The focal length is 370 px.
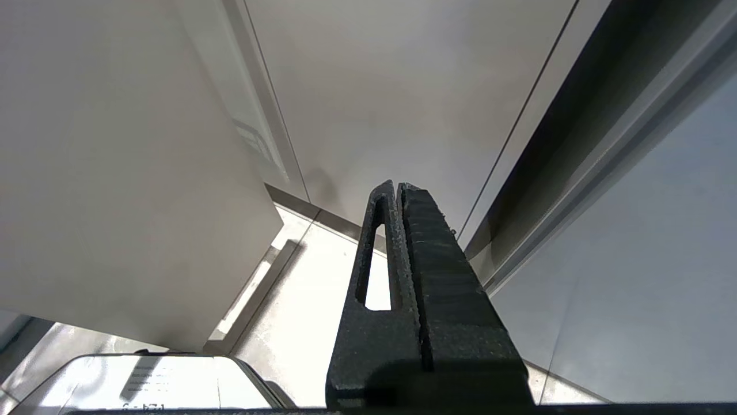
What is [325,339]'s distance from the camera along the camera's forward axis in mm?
828

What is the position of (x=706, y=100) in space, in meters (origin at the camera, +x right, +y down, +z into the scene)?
(0.181, -0.059, 0.198)

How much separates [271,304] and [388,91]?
614mm

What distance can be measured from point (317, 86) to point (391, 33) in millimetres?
157

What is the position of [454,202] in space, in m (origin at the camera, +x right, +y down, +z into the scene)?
(0.124, -0.010, 0.545)

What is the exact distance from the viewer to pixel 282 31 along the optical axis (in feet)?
1.458

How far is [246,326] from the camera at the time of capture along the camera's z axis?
84.8cm

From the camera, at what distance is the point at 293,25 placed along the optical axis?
0.427 m

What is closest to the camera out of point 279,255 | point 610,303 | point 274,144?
point 610,303

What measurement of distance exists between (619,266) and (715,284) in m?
0.068

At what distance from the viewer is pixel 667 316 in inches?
13.96

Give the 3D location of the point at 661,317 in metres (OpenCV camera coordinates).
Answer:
(0.287, 0.106, 0.360)

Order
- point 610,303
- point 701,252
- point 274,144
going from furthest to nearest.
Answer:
1. point 274,144
2. point 610,303
3. point 701,252

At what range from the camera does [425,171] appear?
20.56 inches

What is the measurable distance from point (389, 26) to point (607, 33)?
0.614 ft

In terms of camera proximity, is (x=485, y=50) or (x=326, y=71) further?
(x=326, y=71)

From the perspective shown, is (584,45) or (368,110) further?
(368,110)

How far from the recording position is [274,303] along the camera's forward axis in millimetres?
865

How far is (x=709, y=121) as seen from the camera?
0.665ft

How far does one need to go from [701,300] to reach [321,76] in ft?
1.487

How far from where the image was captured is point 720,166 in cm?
21.7

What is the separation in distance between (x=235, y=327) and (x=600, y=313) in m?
0.730
